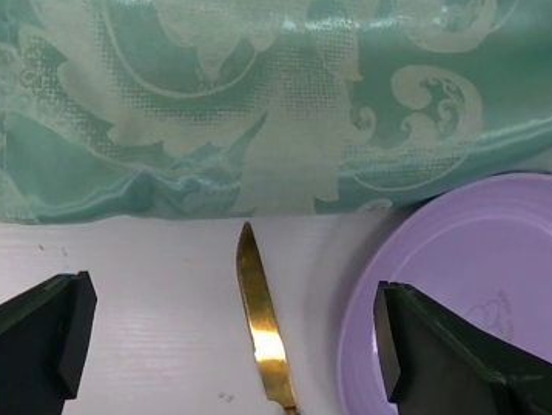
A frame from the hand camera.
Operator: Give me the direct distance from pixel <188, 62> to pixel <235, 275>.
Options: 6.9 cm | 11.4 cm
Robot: 11.4 cm
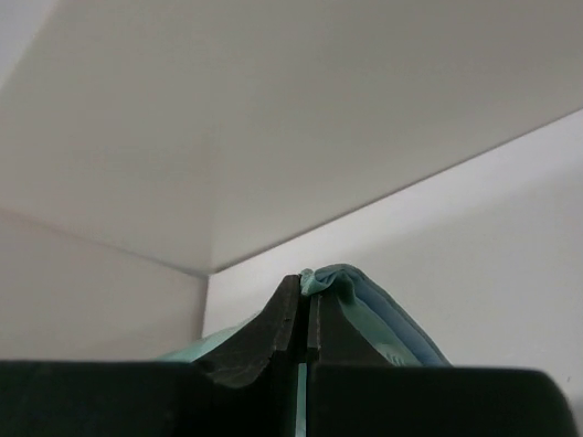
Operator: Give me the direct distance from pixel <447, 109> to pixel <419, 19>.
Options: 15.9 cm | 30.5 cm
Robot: 15.9 cm
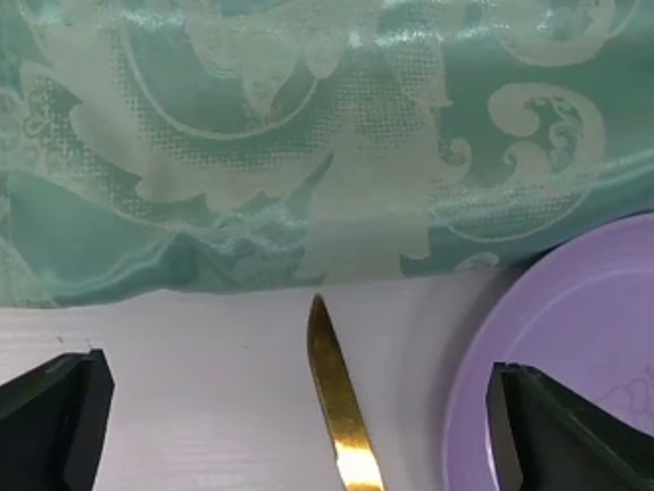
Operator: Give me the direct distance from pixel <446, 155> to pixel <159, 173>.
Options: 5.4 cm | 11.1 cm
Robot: 11.1 cm
